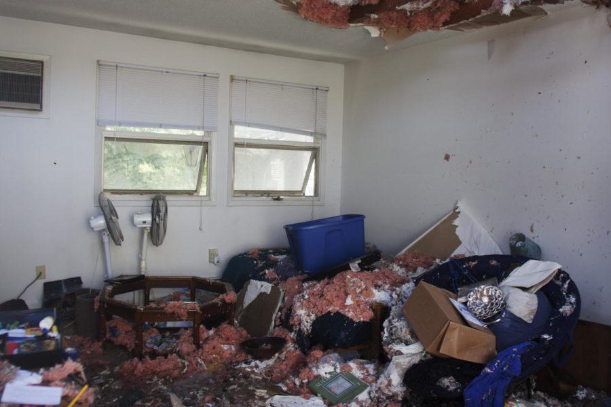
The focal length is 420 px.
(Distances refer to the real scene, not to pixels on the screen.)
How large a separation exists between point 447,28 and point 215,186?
2662 millimetres

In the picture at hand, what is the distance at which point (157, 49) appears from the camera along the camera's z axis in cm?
420

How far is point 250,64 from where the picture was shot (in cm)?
458

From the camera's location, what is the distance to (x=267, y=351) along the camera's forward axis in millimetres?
3131

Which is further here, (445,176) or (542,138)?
(445,176)

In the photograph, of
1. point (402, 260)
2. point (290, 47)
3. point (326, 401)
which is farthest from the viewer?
point (290, 47)

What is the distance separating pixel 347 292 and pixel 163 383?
4.69ft

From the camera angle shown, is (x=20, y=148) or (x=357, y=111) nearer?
(x=20, y=148)

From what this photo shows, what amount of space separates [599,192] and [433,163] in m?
1.43

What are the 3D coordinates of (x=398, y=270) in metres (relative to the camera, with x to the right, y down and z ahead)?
(0.79, 0.57, 3.59)

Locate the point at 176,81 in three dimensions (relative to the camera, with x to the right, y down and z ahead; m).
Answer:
(-1.30, -1.23, 4.27)

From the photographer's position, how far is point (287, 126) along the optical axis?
15.6 ft

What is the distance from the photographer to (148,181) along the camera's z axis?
14.1 ft

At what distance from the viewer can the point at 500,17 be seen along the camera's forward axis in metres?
3.16

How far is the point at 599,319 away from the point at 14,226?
4.68 metres

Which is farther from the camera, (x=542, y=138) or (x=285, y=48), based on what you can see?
(x=285, y=48)

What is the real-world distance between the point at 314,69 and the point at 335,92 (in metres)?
0.37

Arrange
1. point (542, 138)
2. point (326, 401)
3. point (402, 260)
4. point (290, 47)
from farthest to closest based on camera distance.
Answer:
point (290, 47), point (402, 260), point (542, 138), point (326, 401)

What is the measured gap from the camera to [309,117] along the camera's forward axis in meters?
4.89

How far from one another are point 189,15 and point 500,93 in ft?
8.74

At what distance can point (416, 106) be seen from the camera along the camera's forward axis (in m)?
4.15

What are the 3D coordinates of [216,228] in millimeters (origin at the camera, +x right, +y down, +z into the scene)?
(-952, 264, 4512)

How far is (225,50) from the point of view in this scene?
4.45 metres
